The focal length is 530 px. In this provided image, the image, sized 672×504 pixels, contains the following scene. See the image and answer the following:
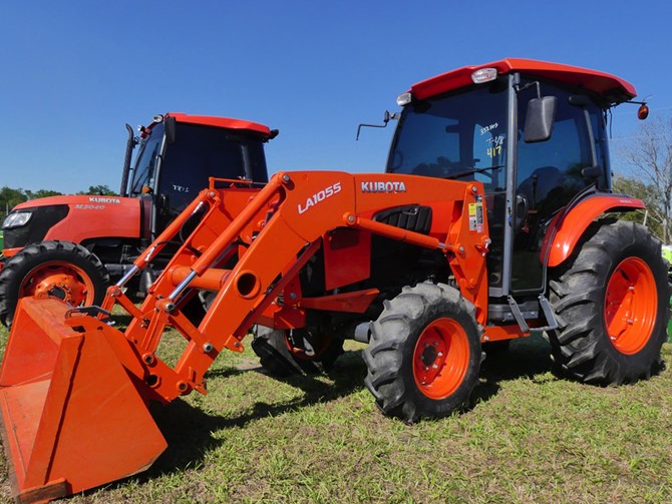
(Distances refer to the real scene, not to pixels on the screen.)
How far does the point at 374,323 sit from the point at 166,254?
431 centimetres

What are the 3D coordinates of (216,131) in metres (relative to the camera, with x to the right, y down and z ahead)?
(-1.70, -1.71, 7.44)

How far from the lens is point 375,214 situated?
150 inches

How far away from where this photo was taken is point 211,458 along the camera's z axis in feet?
9.38

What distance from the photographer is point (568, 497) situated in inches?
103

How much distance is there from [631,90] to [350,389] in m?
3.73

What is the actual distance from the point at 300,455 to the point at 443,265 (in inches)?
83.7

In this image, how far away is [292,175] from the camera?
3248mm

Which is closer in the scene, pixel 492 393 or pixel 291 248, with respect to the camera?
pixel 291 248

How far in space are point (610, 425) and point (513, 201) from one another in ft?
5.71

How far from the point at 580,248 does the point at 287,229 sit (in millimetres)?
2751

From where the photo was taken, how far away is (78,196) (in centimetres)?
717

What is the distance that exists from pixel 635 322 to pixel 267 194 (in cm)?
374

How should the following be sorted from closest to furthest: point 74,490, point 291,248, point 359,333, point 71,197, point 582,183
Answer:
1. point 74,490
2. point 291,248
3. point 359,333
4. point 582,183
5. point 71,197

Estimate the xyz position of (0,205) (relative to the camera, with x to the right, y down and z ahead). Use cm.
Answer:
(-4795, -659, 7403)

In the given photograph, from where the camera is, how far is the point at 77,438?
2.42 metres

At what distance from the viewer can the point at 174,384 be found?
289 centimetres

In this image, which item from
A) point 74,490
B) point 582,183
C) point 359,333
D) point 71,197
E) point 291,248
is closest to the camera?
point 74,490

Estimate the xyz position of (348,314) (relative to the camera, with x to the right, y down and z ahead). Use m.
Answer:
(0.10, 0.49, 4.17)

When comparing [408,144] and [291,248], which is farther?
[408,144]

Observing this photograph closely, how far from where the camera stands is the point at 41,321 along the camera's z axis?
3.04 metres

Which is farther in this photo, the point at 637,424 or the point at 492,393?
the point at 492,393

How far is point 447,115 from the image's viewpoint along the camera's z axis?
4665 millimetres
